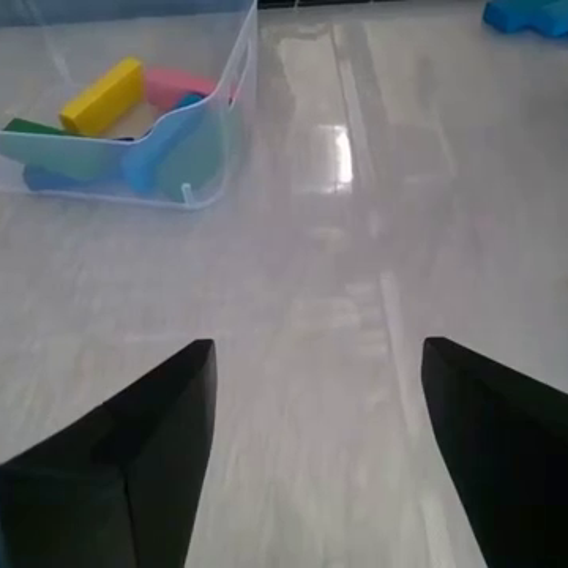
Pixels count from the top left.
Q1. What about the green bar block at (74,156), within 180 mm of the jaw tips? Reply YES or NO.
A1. NO

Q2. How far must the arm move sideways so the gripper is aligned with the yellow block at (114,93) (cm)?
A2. left by 12.4

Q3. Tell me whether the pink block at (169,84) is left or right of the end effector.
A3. left

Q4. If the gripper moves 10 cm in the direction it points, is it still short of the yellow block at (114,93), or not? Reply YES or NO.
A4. YES

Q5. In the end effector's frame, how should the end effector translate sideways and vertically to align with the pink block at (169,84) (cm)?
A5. left by 7.9, then up by 6.1

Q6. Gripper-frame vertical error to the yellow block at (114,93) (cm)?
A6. up by 5.5

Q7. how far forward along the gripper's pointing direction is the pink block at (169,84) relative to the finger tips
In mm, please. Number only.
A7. 289

